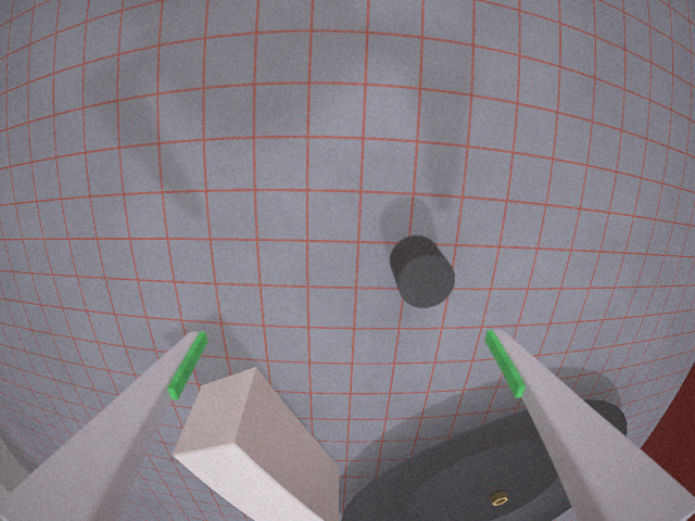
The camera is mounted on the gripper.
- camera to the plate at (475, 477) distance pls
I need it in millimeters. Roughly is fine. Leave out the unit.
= 209
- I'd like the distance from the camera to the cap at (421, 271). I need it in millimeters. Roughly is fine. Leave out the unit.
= 123
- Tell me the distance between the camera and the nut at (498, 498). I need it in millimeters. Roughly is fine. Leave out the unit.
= 216
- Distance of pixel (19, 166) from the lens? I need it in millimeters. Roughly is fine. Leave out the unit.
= 121
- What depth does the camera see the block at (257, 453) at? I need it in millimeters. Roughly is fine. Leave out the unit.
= 130
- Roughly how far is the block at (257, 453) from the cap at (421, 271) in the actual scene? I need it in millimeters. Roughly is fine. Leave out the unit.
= 103
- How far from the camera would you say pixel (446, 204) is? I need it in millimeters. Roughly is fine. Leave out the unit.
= 138
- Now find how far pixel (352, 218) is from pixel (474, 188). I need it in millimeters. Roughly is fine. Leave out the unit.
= 52
